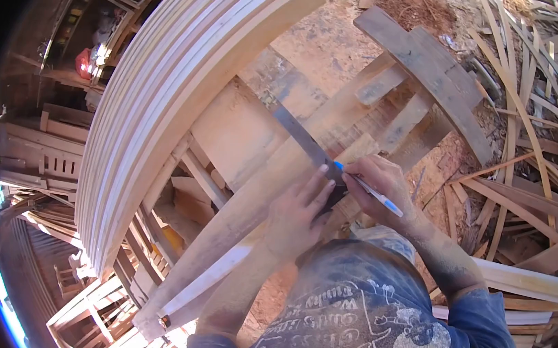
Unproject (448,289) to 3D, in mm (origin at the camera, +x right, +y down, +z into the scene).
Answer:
(298, 205, 242)

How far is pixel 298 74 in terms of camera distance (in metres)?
0.465

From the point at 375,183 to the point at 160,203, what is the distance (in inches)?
44.38

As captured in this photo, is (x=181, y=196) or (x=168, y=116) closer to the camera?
(x=168, y=116)

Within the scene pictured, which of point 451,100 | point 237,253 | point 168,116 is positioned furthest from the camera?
point 168,116

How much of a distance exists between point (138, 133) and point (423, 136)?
777 millimetres

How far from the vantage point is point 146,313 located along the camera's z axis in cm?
92.3

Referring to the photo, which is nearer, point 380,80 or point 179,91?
point 380,80

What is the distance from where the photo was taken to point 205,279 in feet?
1.635

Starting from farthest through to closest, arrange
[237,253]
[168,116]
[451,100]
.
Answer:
1. [168,116]
2. [237,253]
3. [451,100]

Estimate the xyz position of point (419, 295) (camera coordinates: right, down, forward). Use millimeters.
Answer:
(237, 209, 259)

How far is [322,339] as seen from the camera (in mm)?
192

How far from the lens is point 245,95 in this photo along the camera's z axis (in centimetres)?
55.3

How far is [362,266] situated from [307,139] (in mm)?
239

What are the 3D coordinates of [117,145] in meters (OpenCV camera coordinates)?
(-0.622, -0.118, 0.630)

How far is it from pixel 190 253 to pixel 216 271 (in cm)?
22.9

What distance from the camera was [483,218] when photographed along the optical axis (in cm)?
80.1

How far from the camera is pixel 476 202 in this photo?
860 millimetres

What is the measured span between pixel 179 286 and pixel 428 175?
56.40 inches

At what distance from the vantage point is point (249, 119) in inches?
21.86

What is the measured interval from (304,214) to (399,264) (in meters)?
0.213

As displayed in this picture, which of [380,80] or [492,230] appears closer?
[380,80]

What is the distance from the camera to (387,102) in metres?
0.383
